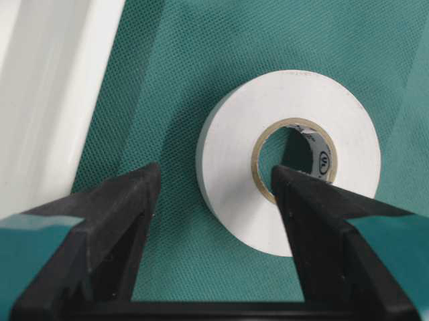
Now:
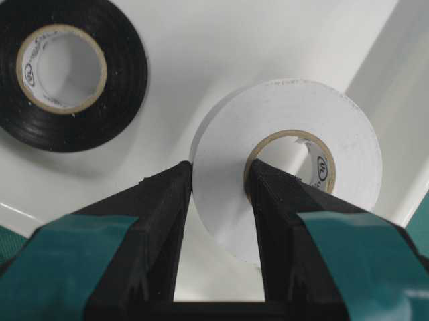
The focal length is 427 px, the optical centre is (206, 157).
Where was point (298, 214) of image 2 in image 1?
on the gripper
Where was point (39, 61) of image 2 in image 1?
out of view
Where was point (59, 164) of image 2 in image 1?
out of view
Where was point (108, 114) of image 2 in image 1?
out of view
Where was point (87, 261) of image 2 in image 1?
on the gripper
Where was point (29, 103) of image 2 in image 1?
out of view
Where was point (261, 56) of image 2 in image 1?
out of view
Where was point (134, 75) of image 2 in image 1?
out of view
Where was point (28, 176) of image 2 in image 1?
out of view
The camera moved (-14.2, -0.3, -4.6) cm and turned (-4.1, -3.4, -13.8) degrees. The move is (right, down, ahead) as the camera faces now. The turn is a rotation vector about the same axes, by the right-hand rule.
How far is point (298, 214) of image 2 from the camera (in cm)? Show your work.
Same point in image 1: it moves with the camera, so can't triangulate
Estimated depth: about 7.9 cm
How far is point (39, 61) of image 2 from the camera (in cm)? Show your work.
Same point in image 1: out of view, so can't triangulate
Estimated depth: about 19.1 cm
